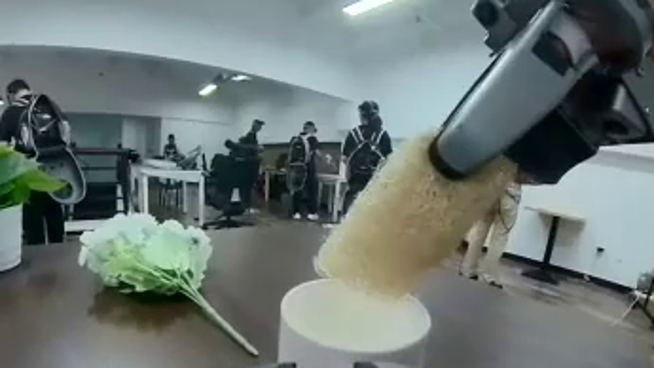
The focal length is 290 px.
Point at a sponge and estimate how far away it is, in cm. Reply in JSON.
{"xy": [414, 215], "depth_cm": 13.3}
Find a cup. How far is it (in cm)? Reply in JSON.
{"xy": [332, 327], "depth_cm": 14.4}
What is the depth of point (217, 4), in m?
2.962
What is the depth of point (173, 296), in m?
0.326
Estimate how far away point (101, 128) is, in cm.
361.4
